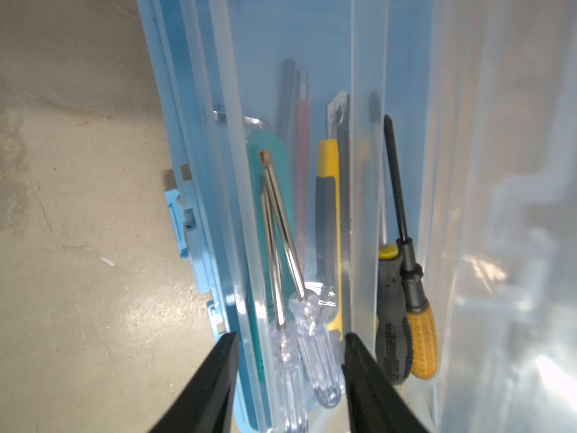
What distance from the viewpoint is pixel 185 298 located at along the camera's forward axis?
198 millimetres

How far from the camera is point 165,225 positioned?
178 millimetres

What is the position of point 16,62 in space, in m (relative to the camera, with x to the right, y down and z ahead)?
(-0.144, -0.076, 0.126)

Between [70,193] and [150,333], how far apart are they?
4.37 inches

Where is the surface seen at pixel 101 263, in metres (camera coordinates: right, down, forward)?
(-0.128, 0.030, 0.168)

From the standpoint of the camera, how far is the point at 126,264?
0.17 m

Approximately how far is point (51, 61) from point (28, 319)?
15.0cm

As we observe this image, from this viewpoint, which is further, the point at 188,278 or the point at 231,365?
the point at 188,278

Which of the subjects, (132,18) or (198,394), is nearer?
(198,394)

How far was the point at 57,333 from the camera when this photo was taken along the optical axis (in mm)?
168

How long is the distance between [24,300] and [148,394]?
11.4 cm

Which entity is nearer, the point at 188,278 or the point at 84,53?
the point at 84,53

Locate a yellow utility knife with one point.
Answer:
(327,188)

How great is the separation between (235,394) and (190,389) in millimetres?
82

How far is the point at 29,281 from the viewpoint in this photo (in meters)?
0.15

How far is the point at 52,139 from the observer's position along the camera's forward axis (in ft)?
0.46

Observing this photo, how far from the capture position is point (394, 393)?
65mm

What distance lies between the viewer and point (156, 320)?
19.4 centimetres
